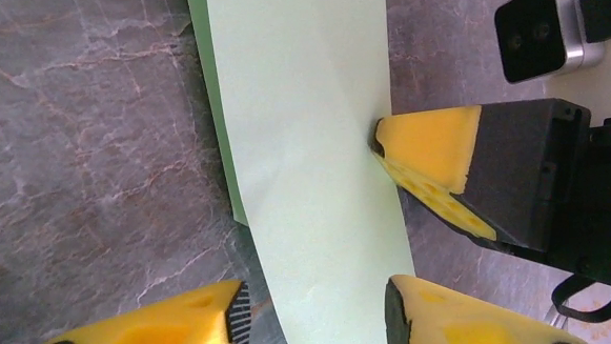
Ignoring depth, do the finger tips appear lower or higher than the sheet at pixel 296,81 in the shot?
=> Lower
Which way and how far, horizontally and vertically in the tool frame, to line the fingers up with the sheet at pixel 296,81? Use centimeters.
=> Left 0.7 cm, up 3.1 cm
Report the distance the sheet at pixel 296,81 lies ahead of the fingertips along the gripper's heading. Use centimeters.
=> Roughly 6.4 cm
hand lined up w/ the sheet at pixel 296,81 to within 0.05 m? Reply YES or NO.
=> YES
